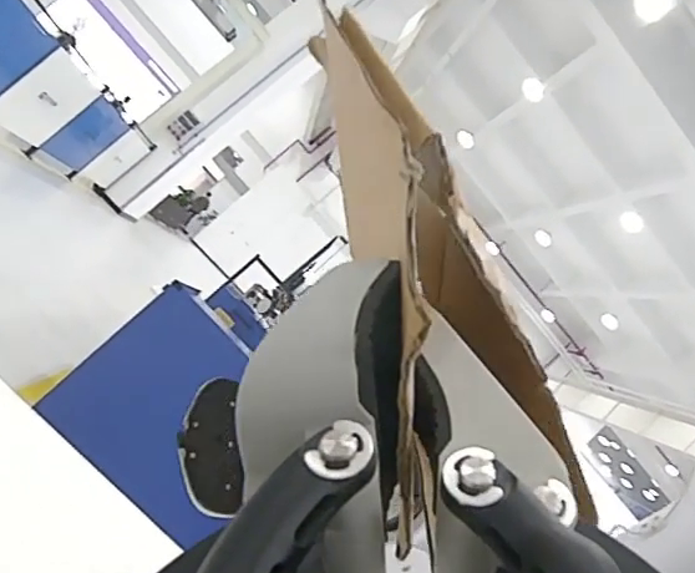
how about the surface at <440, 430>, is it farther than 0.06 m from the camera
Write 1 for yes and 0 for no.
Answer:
1
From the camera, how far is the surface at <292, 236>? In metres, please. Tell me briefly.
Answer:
Approximately 6.75 m.
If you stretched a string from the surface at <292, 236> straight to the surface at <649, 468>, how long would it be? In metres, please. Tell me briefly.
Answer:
My estimate is 4.77 m.
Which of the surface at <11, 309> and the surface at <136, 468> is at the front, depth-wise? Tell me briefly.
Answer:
the surface at <136, 468>
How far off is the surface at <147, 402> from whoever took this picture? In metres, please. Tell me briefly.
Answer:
Its depth is about 1.52 m.
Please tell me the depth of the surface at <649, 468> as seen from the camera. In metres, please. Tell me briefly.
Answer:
Around 6.26 m.
